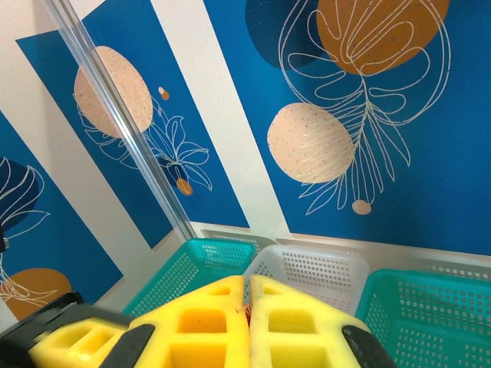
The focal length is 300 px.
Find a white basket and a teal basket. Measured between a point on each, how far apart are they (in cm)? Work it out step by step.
White basket: at (333, 276), depth ≈ 67.6 cm
Teal basket: at (430, 318), depth ≈ 54.4 cm
Offset in the image plane ≈ 14.5 cm
Depth offset = 67.6 - 54.4 = 13.2 cm
Distance = √(offset in the image plane² + depth offset²) = √(14.5² + 13.2²) = 19.6 cm
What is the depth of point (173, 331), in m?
0.062
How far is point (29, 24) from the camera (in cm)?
67.4
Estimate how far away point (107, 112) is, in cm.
80.7
